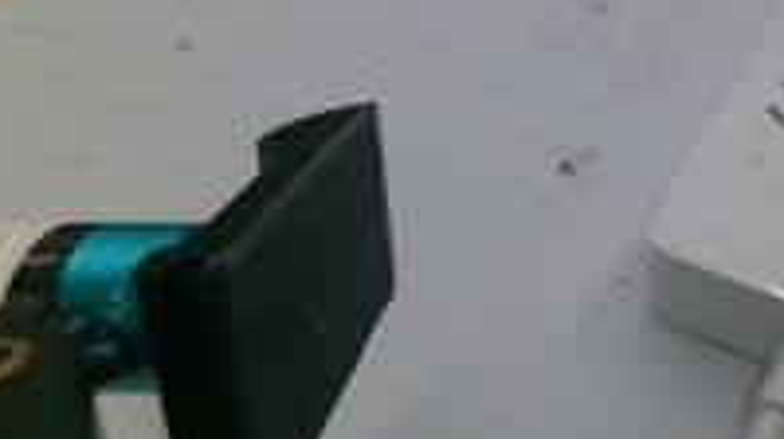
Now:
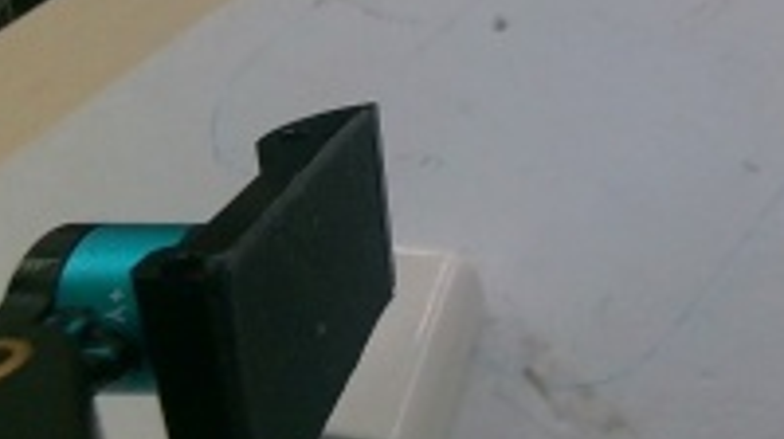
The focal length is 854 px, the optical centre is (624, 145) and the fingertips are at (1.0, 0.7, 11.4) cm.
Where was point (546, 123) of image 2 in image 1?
[203, 127]
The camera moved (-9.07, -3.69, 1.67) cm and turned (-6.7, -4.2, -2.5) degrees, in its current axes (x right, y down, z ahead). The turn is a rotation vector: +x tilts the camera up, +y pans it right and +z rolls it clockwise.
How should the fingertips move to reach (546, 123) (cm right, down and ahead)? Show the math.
In image 1: (203, 127)
Lens distortion: small
Corrected for the turn = (203, 127) rotated by (6.7, 4.2, 2.5) degrees = (278, 12)
Parallax in x = 278 - 546 = -268 px
Pixels from centre = 278 - 624 = -346 px
Depth = (focal length × move right - pixels from centre × move ahead) / parallax = (854 × (-9.07) - (-346) × 1.67) / (-268) = (-7745.78 - (-577.82)) / (-268) = -7167.96 / (-268) = 26.7 cm
Right of the camera = (x - centre x) × depth / focal length = (546 - 624) × 26.7 / 854 = -2.4 cm
Down from the camera = (y - centre y) × depth / focal length = (123 - 145) × 26.7 / 854 = -0.7 cm
From the fingertips = (right, down, depth) - fingertips = (-2.4, -0.7, 26.7) - (1.0, 0.7, 11.4) = (-3.4, -1.4, 15.3) cm
Between the fingers? no
